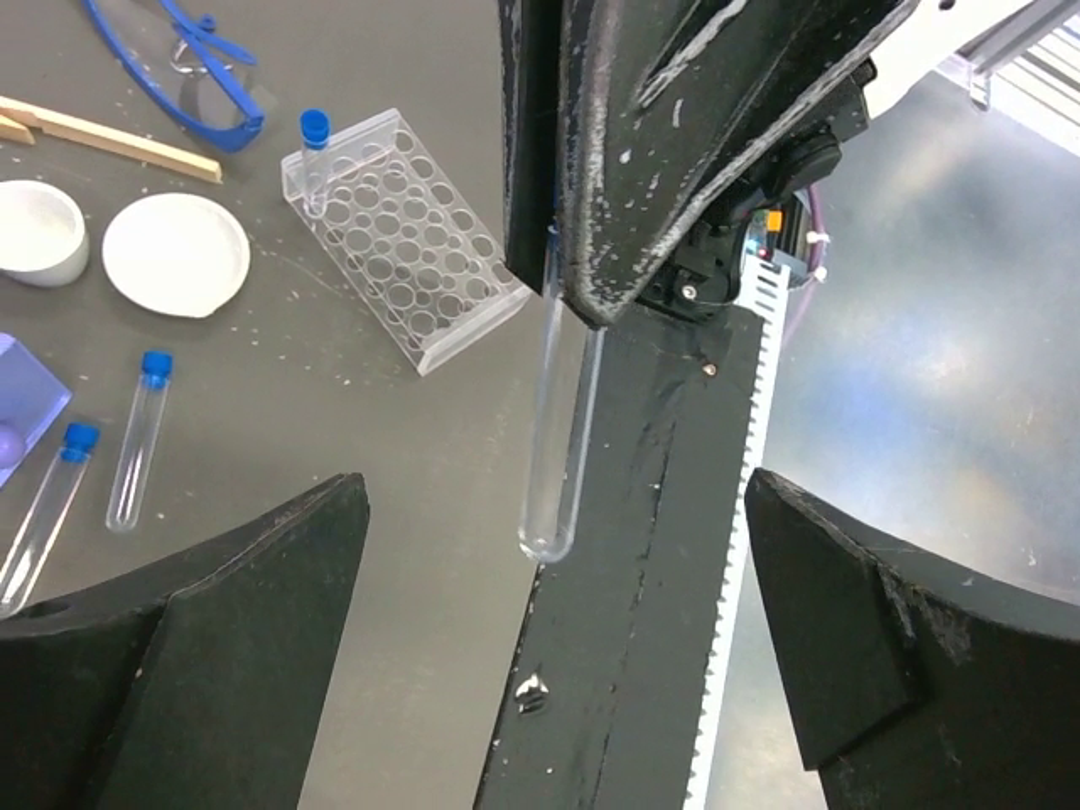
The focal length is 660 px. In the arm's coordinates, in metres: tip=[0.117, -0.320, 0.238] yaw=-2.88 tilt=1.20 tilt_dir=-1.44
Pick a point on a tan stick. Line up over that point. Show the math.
Tan stick: pixel (70, 127)
Where the gripper would land: (424, 564)
Offset right in the picture ≈ -0.198 m
Offset up in the picture ≈ 0.213 m
Picture right, in the arm's axes = (cos(yaw), sin(yaw)) = (cos(-2.88), sin(-2.88)) = (-0.966, -0.259)
Picture up, in the arm's axes = (-sin(yaw), cos(yaw)) = (0.259, -0.966)
Move = offset right × picture right + offset up × picture up = -0.198 × (-0.966, -0.259) + 0.213 × (0.259, -0.966) = (0.246, -0.154) m
Goal = tip + move = (0.117, -0.320) + (0.246, -0.154) = (0.363, -0.474) m
Distance to move = √(0.246² + (-0.154)²) = 0.290 m
Lined up before moving (within 0.02 m)? 0.290 ≥ 0.02, so no
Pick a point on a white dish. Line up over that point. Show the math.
White dish: pixel (174, 248)
Where the gripper would land: (424, 564)
Offset right in the picture ≈ -0.140 m
Offset up in the picture ≈ 0.153 m
Picture right, in the arm's axes = (cos(yaw), sin(yaw)) = (cos(-2.88), sin(-2.88)) = (-0.966, -0.259)
Picture up, in the arm's axes = (-sin(yaw), cos(yaw)) = (0.259, -0.966)
Move = offset right × picture right + offset up × picture up = -0.140 × (-0.966, -0.259) + 0.153 × (0.259, -0.966) = (0.175, -0.112) m
Goal = tip + move = (0.117, -0.320) + (0.175, -0.112) = (0.292, -0.432) m
Distance to move = √(0.175² + (-0.112)²) = 0.208 m
Lined up before moving (within 0.02 m)? 0.208 ≥ 0.02, so no
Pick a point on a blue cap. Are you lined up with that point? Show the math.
Blue cap: pixel (313, 118)
Where the gripper would land: (424, 564)
Offset right in the picture ≈ -0.075 m
Offset up in the picture ≈ 0.193 m
Picture right, in the arm's axes = (cos(yaw), sin(yaw)) = (cos(-2.88), sin(-2.88)) = (-0.966, -0.259)
Picture up, in the arm's axes = (-sin(yaw), cos(yaw)) = (0.259, -0.966)
Move = offset right × picture right + offset up × picture up = -0.075 × (-0.966, -0.259) + 0.193 × (0.259, -0.966) = (0.122, -0.167) m
Goal = tip + move = (0.117, -0.320) + (0.122, -0.167) = (0.239, -0.487) m
Distance to move = √(0.122² + (-0.167)²) = 0.207 m
Lined up (within 0.02 m)? 0.207 ≥ 0.02, so no
